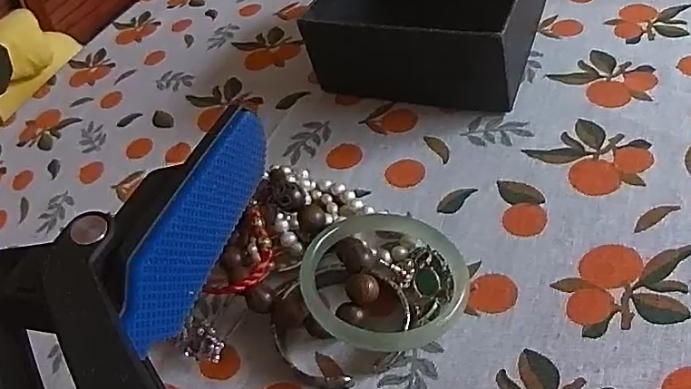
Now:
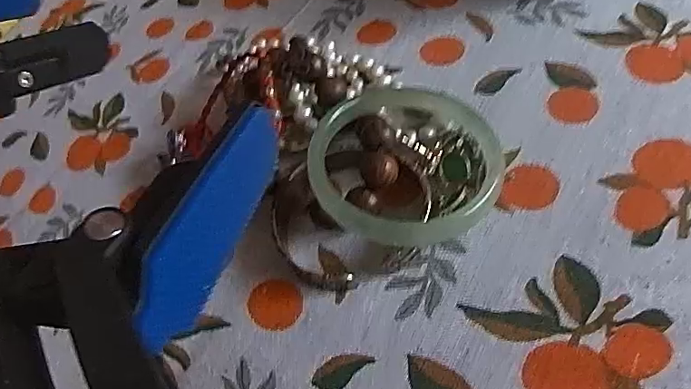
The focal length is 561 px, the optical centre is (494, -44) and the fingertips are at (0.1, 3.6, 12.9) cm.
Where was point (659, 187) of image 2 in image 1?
[603, 287]
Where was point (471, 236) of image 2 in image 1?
[446, 338]
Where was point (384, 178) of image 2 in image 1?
[368, 295]
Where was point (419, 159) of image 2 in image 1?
[395, 275]
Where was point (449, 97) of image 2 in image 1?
[415, 218]
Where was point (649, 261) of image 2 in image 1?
[599, 350]
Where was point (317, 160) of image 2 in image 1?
[307, 284]
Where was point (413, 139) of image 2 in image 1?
[388, 258]
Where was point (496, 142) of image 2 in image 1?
[460, 257]
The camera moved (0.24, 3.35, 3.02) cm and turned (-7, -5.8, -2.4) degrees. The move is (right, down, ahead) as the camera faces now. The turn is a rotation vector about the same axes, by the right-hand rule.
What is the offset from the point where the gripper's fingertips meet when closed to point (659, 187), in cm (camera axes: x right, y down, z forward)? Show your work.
Match in image 1: (603, 287)
Lens distortion: too large to triangulate
Estimated depth ≈ 18.4 cm
Right of the camera ≈ 6.0 cm
Down from the camera ≈ 8.4 cm
From the fingertips = (right, down, depth) − fingertips = (6.0, 8.4, 18.4) − (0.1, 3.6, 12.9) = (5.9, 4.8, 5.5) cm
Between the fingers? no
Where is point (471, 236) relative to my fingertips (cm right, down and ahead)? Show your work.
Match in image 1: (446, 338)
Lens distortion: too large to triangulate
Estimated depth ≈ 17.8 cm
Right of the camera ≈ -0.8 cm
Down from the camera ≈ 9.8 cm
From the fingertips = (right, down, depth) − fingertips = (-0.8, 9.8, 17.8) − (0.1, 3.6, 12.9) = (-0.9, 6.2, 4.9) cm
Between the fingers? no
